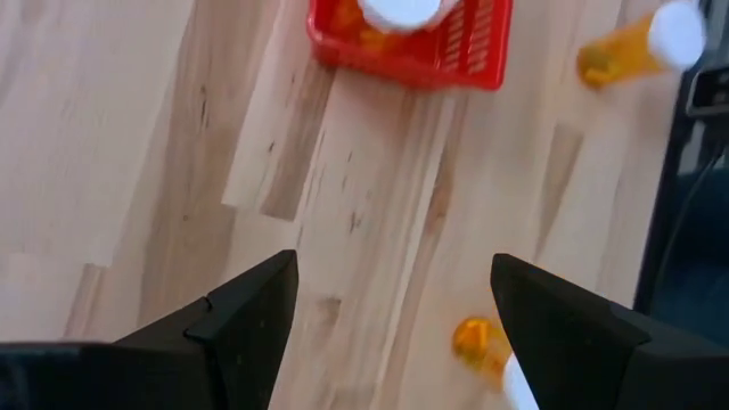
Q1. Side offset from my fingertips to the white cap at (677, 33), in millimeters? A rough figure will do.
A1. right by 197 millimetres

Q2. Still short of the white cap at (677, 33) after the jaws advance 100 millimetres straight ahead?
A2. yes

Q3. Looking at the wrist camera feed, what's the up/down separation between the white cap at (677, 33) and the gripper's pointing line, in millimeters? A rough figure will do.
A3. up by 82 millimetres

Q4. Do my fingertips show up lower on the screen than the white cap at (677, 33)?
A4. yes

